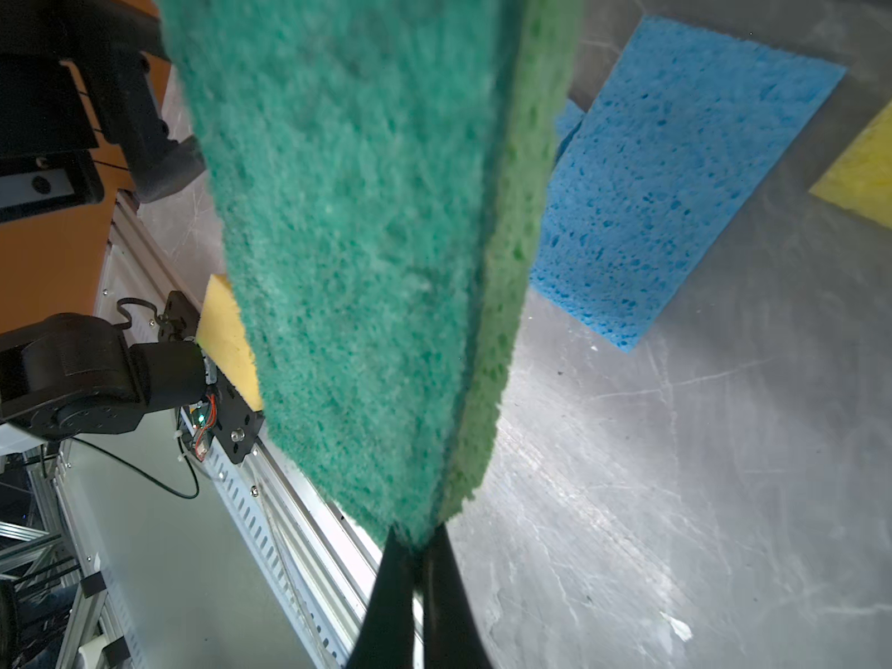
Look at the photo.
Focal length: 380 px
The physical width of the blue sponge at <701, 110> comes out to 3.0 in.
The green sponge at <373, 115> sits 2.0 in from the camera.
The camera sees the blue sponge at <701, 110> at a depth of 6.1 in.
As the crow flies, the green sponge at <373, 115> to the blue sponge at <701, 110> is 6.8 in.
